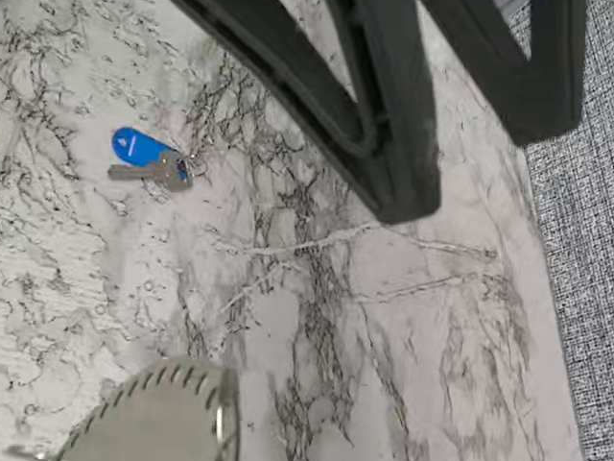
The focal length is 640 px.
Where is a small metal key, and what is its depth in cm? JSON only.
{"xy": [167, 169], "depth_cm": 40.5}
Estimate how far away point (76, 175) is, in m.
0.362
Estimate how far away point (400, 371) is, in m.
0.474
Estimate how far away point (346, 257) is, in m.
0.482
